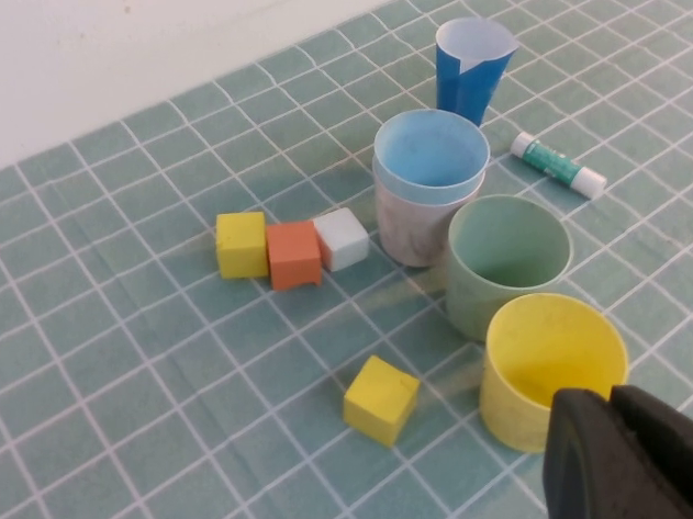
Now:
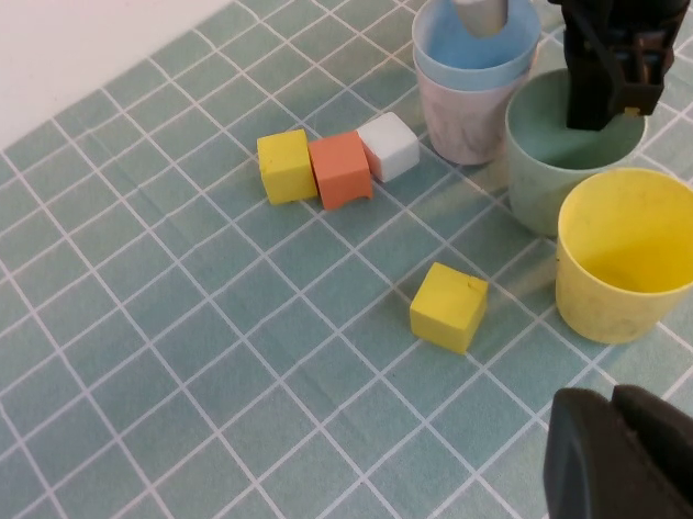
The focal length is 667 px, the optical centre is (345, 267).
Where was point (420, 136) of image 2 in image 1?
[370, 233]
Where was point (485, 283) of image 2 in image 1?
[417, 381]
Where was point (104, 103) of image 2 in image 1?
[70, 157]
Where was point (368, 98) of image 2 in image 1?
[326, 190]
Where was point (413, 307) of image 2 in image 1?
[347, 396]
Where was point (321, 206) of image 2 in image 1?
[270, 286]
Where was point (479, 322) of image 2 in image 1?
[407, 417]
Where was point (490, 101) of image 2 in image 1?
[438, 215]
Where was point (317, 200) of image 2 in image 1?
[267, 280]
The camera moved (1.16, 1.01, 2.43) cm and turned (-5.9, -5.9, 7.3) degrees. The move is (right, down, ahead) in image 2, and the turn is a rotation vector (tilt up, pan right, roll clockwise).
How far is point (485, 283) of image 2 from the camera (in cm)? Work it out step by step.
Match in image 1: (417, 381)
Lens distortion: small
With the camera's turn undone = (417, 381) rotated by (5.9, 5.9, -7.3) degrees = (496, 298)
Shift in y = 298 − 283 = 15 px
Pixels from centre = 298 − 267 = 31 px
Depth = (focal length × move down − pixels from centre × move ahead) ÷ shift = (667 × 1.01 − 31 × 2.43) ÷ 15 = (673.67 − 75.33) ÷ 15 = 598.34 ÷ 15 = 39.9 cm
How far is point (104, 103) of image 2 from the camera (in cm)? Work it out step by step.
Match in image 1: (70, 157)
Lens distortion: small
With the camera's turn undone = (70, 157) rotated by (5.9, 5.9, -7.3) degrees = (127, 122)
Shift in x = 127 − 104 = 23 px
Pixels from centre = 127 − 345 = -218 px
Depth = (focal length × move right − pixels from centre × move ahead) ÷ shift = (667 × 1.16 − (-218) × 2.43) ÷ 23 = (773.72 − (-529.74)) ÷ 23 = 1303.46 ÷ 23 = 56.7 cm
